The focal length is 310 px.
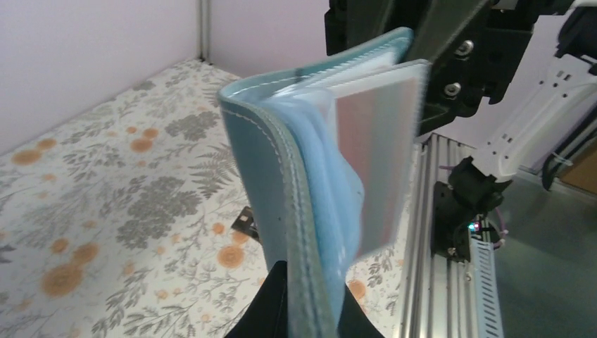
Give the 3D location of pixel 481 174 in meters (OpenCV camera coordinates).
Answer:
(0.304, 0.011, 0.506)

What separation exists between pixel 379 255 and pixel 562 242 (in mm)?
429

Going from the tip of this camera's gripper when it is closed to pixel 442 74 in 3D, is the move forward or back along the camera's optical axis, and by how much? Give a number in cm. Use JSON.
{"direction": "forward", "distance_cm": 4.8}

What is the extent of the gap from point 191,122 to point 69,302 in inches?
16.02

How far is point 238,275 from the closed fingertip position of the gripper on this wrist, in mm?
389

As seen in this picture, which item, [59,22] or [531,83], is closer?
[59,22]

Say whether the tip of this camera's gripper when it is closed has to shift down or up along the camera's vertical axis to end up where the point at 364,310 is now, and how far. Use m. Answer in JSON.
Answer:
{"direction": "down", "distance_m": 0.177}

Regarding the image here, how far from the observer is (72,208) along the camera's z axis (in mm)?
475

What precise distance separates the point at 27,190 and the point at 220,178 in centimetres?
30.2

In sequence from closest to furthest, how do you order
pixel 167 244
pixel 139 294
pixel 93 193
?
pixel 139 294 < pixel 167 244 < pixel 93 193

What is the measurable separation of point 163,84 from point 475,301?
0.811 m

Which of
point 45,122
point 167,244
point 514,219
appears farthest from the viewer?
point 514,219

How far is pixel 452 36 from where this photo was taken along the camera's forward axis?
116 mm

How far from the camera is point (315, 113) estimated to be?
0.302ft

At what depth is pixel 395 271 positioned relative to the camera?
1.677 feet

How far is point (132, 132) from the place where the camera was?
0.624 meters

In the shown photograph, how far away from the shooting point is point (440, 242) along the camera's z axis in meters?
0.560

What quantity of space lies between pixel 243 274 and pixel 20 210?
35.3 centimetres

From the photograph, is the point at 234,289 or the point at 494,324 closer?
the point at 234,289

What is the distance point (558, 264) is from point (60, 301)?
2.737 ft

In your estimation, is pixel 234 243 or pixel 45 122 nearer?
pixel 234 243

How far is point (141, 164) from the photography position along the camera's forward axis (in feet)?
1.861

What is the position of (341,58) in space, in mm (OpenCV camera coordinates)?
(14, -36, 101)

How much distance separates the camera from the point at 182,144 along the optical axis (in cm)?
62.6

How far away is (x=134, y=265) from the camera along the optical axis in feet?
1.417

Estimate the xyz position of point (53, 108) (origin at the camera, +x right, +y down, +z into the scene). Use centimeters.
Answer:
(-47.1, -11.5, 57.6)

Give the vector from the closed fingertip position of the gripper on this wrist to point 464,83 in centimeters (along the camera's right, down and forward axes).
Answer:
(7.8, -7.6, 5.2)
